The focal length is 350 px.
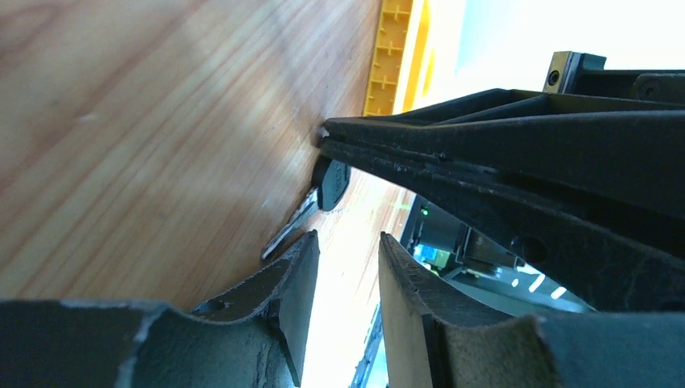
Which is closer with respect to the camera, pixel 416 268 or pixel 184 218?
pixel 184 218

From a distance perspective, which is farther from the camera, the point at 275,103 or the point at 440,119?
the point at 440,119

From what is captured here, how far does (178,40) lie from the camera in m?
0.065

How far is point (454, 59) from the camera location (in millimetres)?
540

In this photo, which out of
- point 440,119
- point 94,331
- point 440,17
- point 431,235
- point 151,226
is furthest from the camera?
point 431,235

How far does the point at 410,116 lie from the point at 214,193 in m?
0.085

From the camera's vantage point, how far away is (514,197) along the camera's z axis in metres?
0.097

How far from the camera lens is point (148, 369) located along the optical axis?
0.032m

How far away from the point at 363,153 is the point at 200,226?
0.060 meters

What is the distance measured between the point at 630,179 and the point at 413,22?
12.5 cm

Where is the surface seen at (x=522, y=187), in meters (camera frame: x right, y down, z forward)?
(0.049, -0.003, 0.099)

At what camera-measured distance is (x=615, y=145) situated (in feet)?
0.262

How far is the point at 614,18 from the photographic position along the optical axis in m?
0.485

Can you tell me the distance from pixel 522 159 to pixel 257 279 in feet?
0.257

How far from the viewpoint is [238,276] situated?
0.347 ft

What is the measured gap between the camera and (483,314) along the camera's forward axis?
7.0 centimetres

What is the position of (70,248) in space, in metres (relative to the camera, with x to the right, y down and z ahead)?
(-0.045, 0.008, 0.056)

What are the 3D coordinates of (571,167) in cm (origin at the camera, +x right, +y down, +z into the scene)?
(5.6, -0.7, 8.7)

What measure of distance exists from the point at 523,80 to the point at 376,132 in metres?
0.600

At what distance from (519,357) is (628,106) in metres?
0.092

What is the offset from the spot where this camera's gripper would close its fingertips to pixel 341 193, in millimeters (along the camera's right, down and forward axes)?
(-2, -19, 13)

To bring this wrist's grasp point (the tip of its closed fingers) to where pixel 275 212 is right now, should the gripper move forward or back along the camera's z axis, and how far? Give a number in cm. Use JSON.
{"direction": "back", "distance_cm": 3.2}

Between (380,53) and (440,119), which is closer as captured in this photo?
(440,119)

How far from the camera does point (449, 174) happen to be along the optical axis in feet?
0.352

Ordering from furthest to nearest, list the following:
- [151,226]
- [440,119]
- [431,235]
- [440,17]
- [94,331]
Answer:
[431,235] → [440,17] → [440,119] → [151,226] → [94,331]

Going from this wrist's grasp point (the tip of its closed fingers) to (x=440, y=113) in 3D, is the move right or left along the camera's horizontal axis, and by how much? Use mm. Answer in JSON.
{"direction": "right", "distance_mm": 38}

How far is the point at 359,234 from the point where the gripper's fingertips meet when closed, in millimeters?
87
